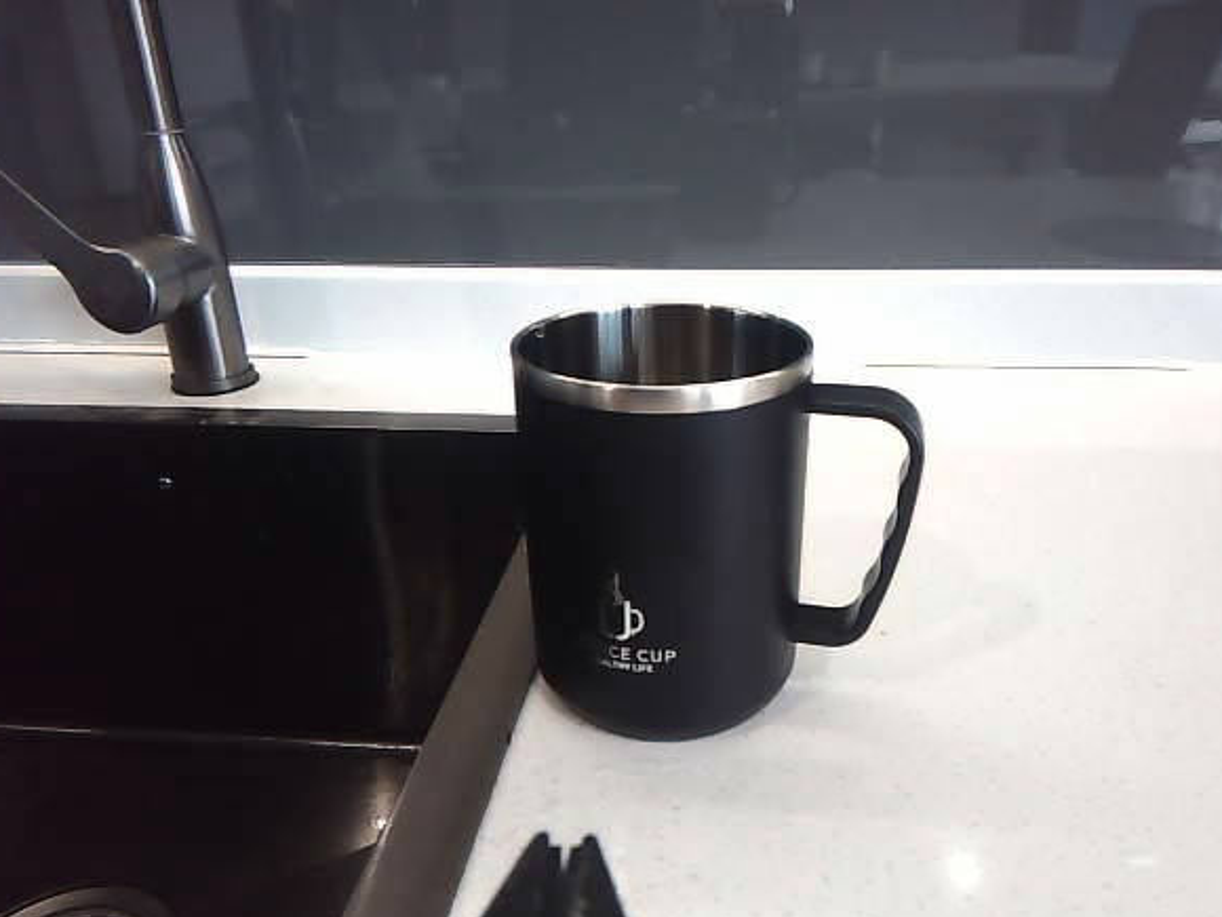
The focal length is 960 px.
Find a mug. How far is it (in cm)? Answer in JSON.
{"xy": [658, 517], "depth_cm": 24.0}
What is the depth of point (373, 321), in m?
0.616
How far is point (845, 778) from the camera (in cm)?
26.3
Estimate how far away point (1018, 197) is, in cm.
57.5
